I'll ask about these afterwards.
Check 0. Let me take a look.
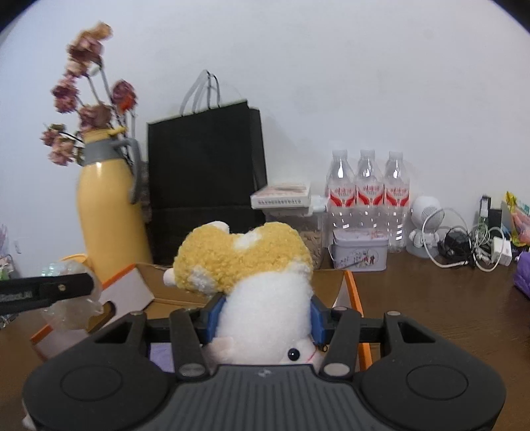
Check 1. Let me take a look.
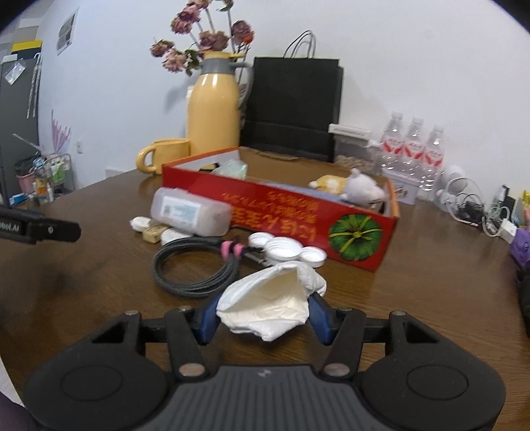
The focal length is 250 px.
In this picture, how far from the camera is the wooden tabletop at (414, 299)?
228 mm
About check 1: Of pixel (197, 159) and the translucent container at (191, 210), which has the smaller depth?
The translucent container at (191, 210)
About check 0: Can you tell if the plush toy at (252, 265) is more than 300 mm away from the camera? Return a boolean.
False
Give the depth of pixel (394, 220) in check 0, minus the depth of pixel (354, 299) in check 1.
255 mm
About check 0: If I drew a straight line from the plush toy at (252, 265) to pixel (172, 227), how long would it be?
430 mm
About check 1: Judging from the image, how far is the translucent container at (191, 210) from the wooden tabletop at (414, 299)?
264 mm
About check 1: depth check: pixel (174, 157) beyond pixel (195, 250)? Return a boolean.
True
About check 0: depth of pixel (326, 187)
517 mm
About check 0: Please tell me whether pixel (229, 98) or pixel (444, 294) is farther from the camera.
Pixel (229, 98)
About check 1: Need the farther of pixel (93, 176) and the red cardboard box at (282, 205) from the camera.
Pixel (93, 176)
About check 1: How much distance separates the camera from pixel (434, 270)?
284 mm
